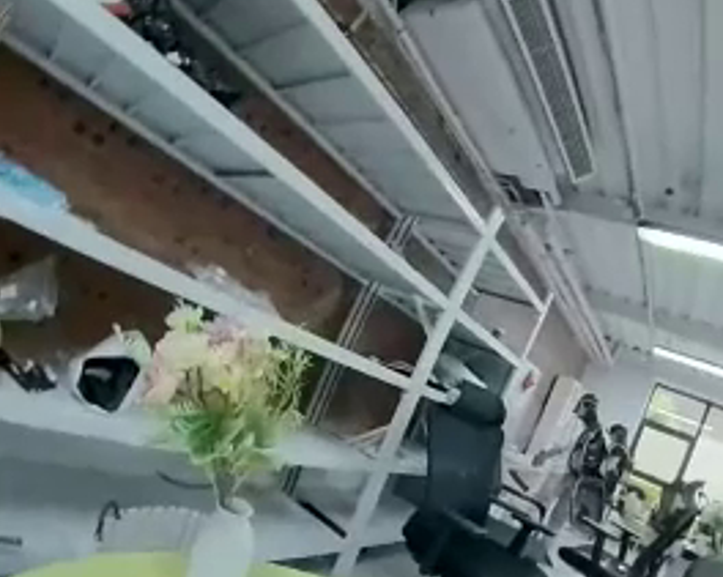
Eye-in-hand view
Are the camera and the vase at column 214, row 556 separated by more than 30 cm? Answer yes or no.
Yes
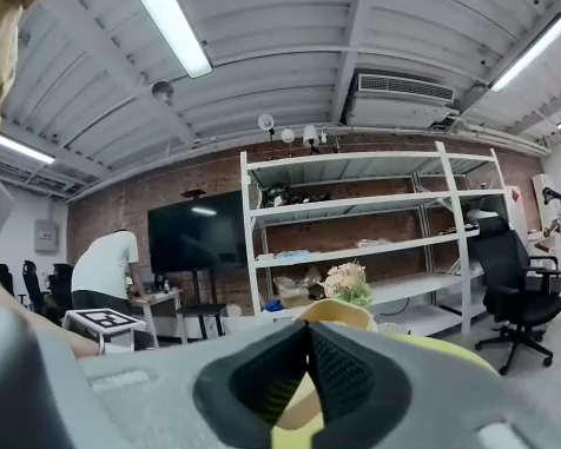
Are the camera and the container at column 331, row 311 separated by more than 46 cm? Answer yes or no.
No
